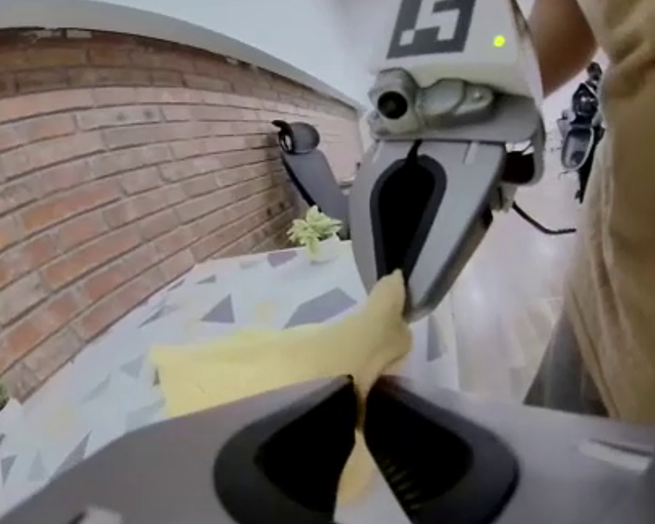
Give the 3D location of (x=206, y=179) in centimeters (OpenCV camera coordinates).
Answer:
(-38.4, -25.9, 71.3)

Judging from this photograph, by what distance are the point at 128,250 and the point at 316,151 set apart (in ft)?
3.242

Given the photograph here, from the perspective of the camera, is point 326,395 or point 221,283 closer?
point 326,395

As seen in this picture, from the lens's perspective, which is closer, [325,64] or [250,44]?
[250,44]

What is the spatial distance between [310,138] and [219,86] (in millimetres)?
463

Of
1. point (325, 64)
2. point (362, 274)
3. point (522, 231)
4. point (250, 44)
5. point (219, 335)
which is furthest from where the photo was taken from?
point (522, 231)

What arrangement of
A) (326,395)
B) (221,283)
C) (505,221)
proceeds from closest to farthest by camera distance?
(326,395) → (221,283) → (505,221)

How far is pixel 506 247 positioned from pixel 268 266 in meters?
1.859

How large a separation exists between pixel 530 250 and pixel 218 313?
1.997 m

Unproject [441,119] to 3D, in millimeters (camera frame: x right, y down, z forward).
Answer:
(59, -75, 108)

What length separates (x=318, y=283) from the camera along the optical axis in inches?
14.79

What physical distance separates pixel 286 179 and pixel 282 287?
86.2 centimetres

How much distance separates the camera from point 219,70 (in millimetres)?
739

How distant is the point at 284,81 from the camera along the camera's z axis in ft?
3.764

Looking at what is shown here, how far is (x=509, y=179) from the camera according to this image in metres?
0.122

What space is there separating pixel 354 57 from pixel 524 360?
301.2cm

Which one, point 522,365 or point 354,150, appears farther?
point 354,150

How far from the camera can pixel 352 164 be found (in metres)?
2.120

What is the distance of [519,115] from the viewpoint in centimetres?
8.3

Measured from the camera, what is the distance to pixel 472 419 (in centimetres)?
5.9

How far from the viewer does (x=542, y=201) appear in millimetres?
2104

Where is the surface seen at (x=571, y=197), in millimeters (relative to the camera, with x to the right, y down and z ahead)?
(2808, -753, 1984)

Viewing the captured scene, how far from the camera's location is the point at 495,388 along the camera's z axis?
75.2 centimetres
